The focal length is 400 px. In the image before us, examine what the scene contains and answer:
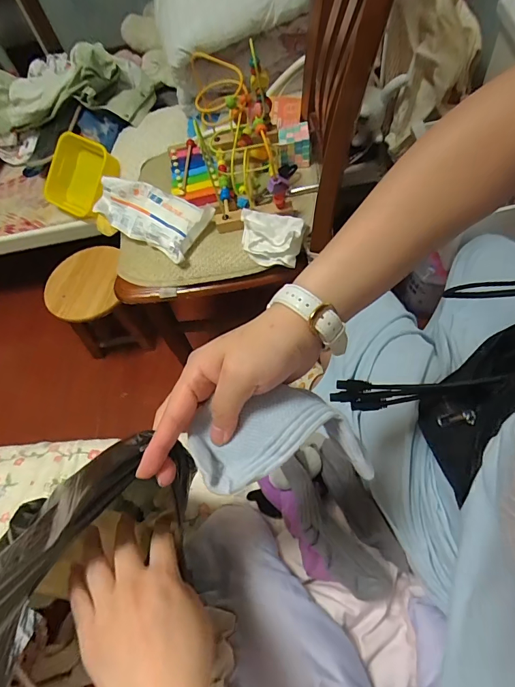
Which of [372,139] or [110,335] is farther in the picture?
[110,335]

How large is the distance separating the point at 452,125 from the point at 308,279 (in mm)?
128

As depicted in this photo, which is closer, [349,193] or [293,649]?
[293,649]

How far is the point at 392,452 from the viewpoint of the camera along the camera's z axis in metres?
0.487

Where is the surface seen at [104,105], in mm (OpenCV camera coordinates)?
(-416, -645, 1084)

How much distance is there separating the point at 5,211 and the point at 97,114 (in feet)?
1.358

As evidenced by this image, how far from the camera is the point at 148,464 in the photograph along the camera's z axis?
9.85 inches

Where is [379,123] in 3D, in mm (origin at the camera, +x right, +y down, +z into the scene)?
(305, -547, 993)

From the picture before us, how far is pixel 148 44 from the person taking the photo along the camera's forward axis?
1273 mm

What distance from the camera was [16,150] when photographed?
1263 millimetres

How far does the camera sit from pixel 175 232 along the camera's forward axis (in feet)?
2.402

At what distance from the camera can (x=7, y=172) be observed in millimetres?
1280

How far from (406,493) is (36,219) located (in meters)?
1.212

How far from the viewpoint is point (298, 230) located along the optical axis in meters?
0.702

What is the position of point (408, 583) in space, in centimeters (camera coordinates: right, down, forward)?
(17.5, 27.8, 46.2)

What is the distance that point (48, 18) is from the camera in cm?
170.0

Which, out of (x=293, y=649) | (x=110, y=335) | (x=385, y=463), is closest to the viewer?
(x=293, y=649)

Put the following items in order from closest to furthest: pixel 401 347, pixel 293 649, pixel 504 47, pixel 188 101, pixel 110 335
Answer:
pixel 293 649, pixel 401 347, pixel 504 47, pixel 188 101, pixel 110 335

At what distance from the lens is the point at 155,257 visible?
76.1cm

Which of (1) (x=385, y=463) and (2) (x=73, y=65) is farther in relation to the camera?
(2) (x=73, y=65)

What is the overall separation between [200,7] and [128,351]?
33.74 inches

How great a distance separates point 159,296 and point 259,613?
21.51 inches

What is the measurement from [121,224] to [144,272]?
10.5 centimetres
